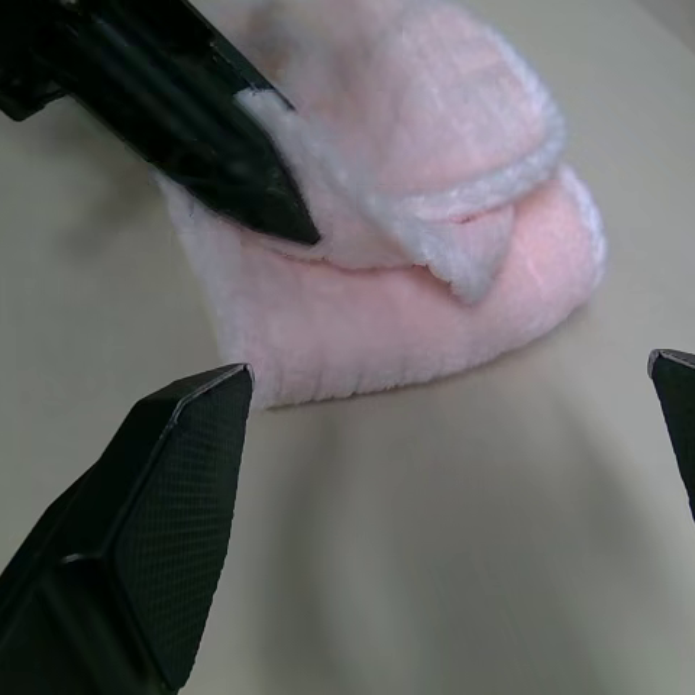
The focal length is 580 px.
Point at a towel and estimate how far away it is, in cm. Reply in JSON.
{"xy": [423, 138], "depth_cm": 17.6}
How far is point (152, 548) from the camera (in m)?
0.06
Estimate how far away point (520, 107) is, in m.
0.18
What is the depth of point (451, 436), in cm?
16.6
